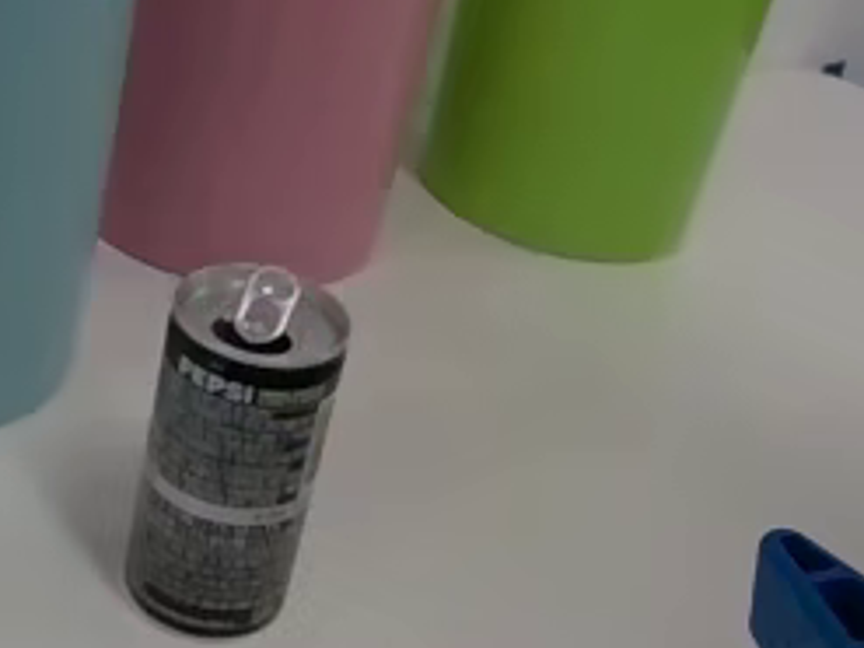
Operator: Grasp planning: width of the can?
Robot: 1.9 inches.
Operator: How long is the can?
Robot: 4.4 inches.
